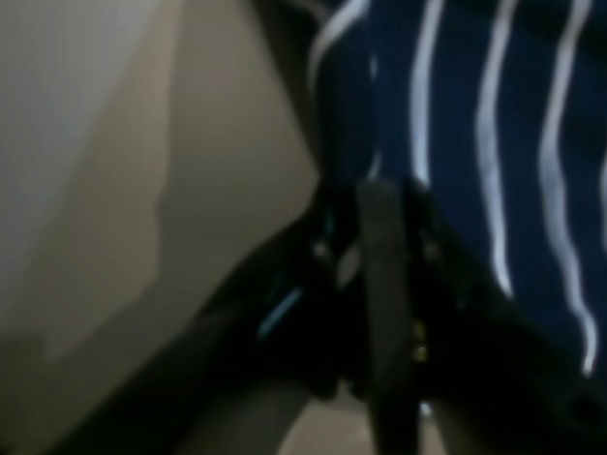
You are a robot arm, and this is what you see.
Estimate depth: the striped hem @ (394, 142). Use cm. About 16.7 cm.
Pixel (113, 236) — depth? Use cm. Estimated at 18.3 cm.
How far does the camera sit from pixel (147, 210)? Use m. Depth: 0.183 m.
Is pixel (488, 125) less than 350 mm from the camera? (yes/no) Yes
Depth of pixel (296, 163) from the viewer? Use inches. It's 7.2 in away.
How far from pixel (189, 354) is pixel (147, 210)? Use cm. That's roughly 12.3 cm.
